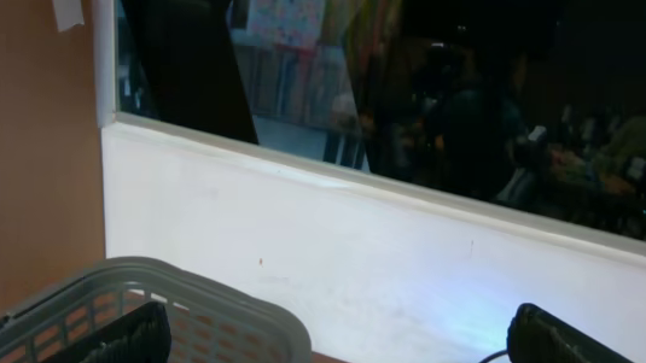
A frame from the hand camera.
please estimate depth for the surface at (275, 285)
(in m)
0.753 meters

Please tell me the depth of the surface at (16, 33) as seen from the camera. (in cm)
55.7 centimeters

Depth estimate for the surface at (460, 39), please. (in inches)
22.9 inches

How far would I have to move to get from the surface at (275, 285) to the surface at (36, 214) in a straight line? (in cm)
41.8 centimeters

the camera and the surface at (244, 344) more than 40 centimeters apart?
yes

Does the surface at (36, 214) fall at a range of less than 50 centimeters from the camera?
no

